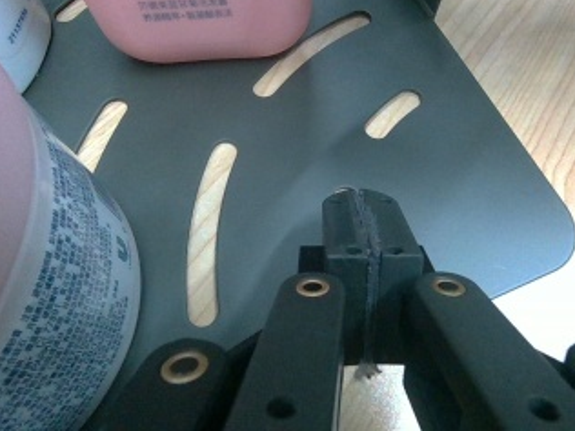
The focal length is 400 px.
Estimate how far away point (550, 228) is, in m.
0.118
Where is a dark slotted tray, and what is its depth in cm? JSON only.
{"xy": [450, 162], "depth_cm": 12.6}
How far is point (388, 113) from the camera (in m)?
0.133
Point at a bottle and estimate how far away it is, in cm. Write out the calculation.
Location: (168, 28)
Endpoints: (100, 29), (304, 29)
Size in pixels = 304 − 100 = 204 px
Physical size ≈ 6.3 cm
Distance from the camera = focal length × physical size / size in pixels = 400 × 6.3 / 204 = 12.4 cm
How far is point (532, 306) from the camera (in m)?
0.110
